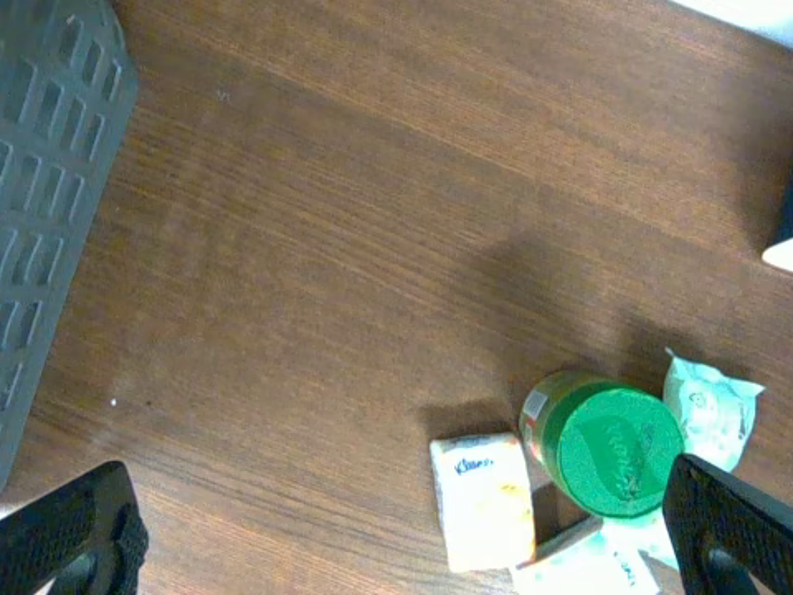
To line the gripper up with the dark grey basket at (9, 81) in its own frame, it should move 16 cm left and 6 cm up.
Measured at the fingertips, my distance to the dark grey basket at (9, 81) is 24 cm.
